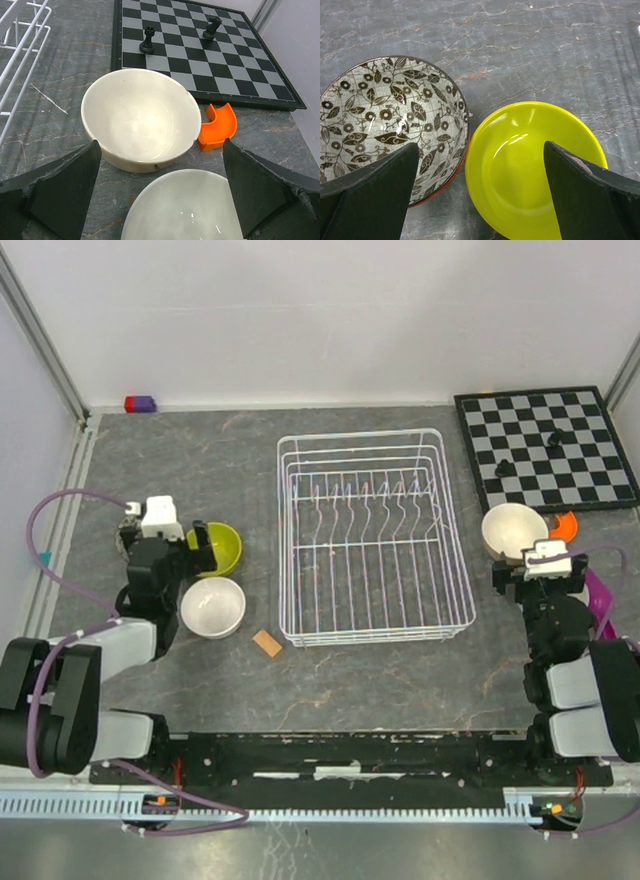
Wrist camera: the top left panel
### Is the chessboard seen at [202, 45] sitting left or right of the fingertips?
Right

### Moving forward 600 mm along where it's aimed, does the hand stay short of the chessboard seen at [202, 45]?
No

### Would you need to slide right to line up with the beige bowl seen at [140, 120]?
No

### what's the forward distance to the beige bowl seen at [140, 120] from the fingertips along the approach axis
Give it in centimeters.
~8.5 cm

